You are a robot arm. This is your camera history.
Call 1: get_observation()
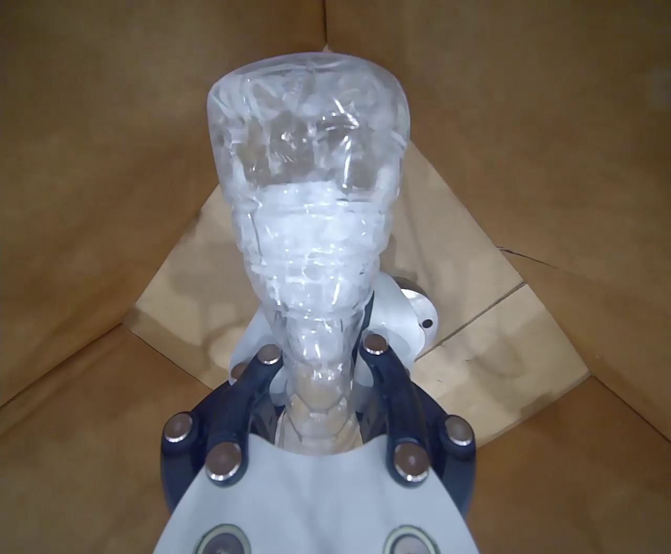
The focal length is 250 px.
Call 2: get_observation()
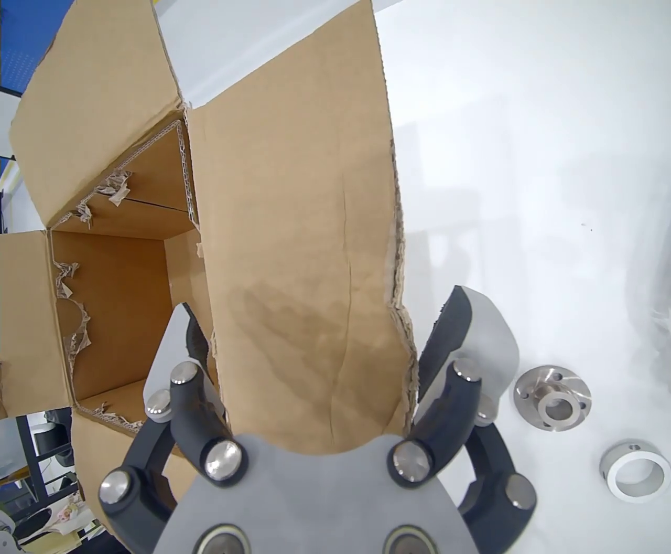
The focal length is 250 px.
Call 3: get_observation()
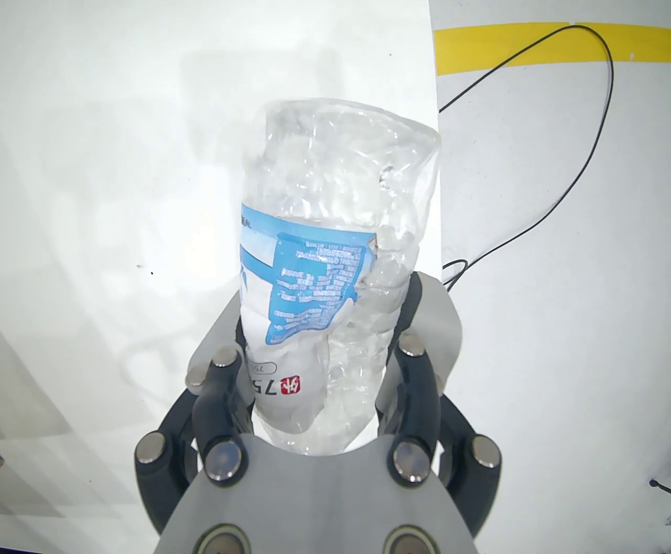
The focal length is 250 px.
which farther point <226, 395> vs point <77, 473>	Point <77, 473>
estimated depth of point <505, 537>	126.9 cm
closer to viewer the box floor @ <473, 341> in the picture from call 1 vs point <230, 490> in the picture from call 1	Point <230, 490> in the picture from call 1
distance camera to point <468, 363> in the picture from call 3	90.5 cm
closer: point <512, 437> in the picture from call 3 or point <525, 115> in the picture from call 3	Point <525, 115> in the picture from call 3
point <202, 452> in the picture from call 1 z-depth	7.1 cm
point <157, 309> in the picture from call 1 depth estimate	18.4 cm
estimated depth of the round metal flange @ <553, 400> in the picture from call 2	19.6 cm
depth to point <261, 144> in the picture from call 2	13.1 cm
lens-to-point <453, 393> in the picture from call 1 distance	19.8 cm
